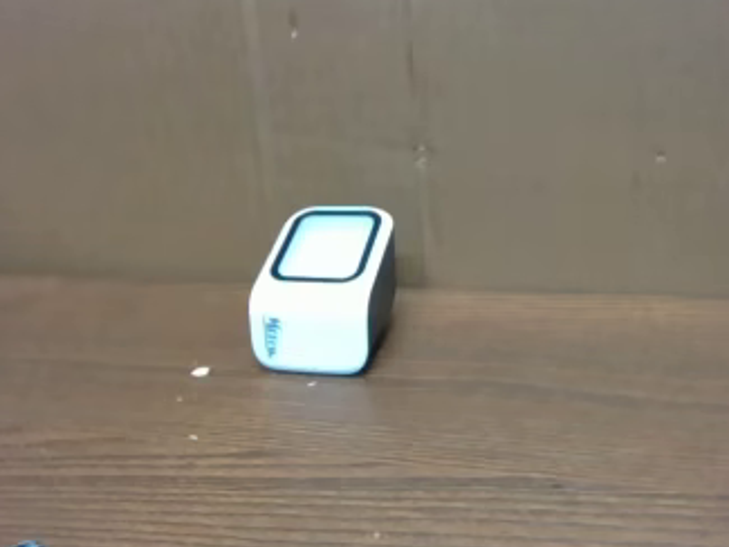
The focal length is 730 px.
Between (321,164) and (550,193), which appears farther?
(321,164)

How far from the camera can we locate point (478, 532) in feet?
1.189

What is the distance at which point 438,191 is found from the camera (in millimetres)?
639

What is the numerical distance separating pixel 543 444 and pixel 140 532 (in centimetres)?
23.4

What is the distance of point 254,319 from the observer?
1.756ft

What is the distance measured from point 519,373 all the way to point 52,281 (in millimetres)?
518

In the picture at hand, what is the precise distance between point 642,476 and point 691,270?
0.870 ft

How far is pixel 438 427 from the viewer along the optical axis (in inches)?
17.96

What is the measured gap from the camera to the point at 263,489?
0.413 meters

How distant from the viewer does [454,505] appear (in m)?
0.383

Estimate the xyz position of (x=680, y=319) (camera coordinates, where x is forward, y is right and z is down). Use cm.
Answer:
(56.0, 25.0, 3.6)

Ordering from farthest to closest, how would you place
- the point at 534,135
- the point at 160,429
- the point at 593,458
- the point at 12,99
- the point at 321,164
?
the point at 12,99, the point at 321,164, the point at 534,135, the point at 160,429, the point at 593,458

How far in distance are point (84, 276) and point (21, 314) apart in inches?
3.95

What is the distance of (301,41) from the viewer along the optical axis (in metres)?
0.629

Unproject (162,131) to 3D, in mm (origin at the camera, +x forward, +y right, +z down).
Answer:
(701, -187, -132)

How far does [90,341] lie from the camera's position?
0.626 metres

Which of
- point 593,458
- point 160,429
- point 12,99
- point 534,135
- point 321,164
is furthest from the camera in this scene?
point 12,99

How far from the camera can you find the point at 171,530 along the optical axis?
0.390 m

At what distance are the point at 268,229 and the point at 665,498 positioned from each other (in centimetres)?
44.6

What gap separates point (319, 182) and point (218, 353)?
18.6 cm

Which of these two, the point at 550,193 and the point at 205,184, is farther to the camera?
the point at 205,184

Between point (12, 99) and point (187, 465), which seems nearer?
point (187, 465)

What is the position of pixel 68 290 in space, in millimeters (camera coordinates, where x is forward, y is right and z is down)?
(747, -296, 18)
